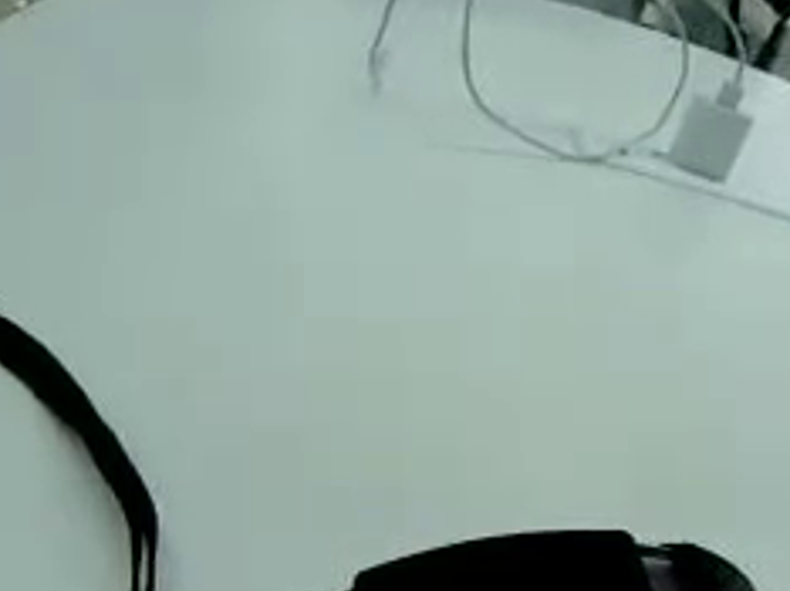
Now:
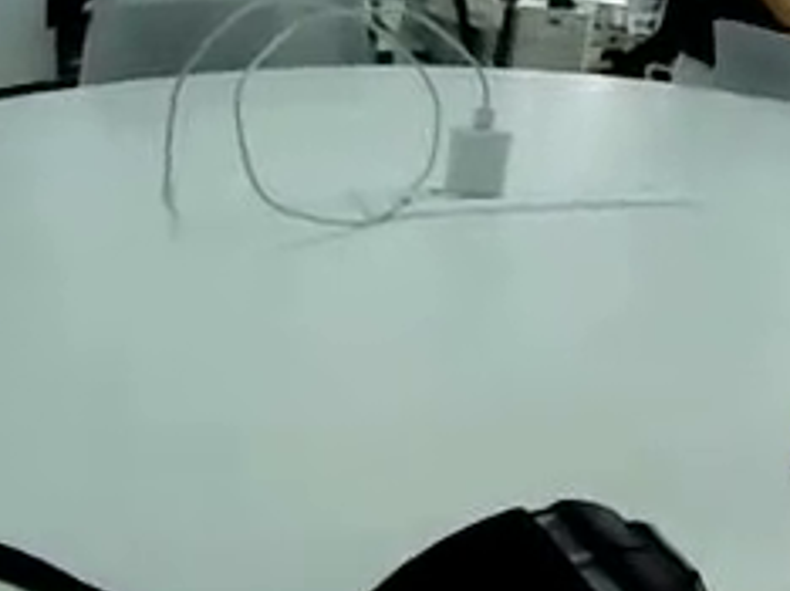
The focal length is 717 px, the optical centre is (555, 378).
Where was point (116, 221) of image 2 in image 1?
[314, 73]
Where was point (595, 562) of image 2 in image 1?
out of view
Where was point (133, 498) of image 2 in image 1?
[200, 344]
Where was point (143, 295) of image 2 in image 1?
[310, 149]
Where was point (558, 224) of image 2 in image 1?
[773, 232]
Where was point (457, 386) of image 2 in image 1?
[609, 356]
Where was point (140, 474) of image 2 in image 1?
[219, 323]
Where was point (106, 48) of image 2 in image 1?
out of view
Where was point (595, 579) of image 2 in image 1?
out of view
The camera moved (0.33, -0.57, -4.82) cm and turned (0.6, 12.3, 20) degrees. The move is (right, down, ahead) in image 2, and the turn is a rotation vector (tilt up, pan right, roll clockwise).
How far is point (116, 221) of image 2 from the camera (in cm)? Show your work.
In image 1: (314, 73)
Lens distortion: too large to triangulate
Depth by eye ≈ 42.9 cm
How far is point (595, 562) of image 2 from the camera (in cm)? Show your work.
In image 1: out of view, so can't triangulate
Depth by eye ≈ 13.2 cm
